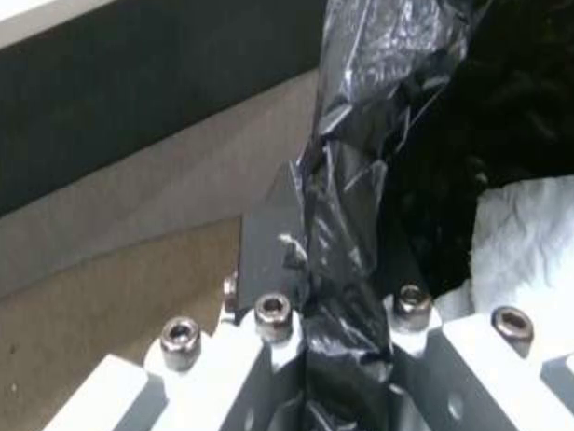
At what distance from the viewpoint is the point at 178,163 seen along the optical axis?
49.5cm

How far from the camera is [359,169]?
0.102 meters

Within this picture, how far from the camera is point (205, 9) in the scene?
360mm

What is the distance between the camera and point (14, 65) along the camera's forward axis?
29.3 centimetres

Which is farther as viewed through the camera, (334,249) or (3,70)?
(3,70)

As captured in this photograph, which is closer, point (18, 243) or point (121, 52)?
point (121, 52)

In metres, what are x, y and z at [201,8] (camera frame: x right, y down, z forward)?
(-0.068, -0.124, 0.358)

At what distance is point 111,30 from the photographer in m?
0.322

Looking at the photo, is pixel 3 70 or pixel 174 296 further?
pixel 174 296

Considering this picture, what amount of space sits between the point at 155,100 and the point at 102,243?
211mm

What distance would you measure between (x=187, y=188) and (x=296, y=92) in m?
0.151

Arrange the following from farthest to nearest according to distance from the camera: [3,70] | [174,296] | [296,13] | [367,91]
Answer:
[174,296] → [296,13] → [3,70] → [367,91]

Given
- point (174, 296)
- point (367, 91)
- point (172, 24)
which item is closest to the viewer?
point (367, 91)

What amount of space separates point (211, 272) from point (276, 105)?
0.568 ft

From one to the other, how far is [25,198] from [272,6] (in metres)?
0.246

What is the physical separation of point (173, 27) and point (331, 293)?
0.296 meters

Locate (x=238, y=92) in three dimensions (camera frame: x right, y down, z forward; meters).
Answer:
(-0.048, -0.089, 0.439)

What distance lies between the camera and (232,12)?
1.236ft

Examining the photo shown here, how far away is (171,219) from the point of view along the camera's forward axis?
1.804ft

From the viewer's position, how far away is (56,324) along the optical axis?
0.517 m

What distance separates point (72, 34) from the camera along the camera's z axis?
11.97 inches

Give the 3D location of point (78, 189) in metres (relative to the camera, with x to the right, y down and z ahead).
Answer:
(-0.222, -0.020, 0.468)

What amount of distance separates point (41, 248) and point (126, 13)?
0.279m
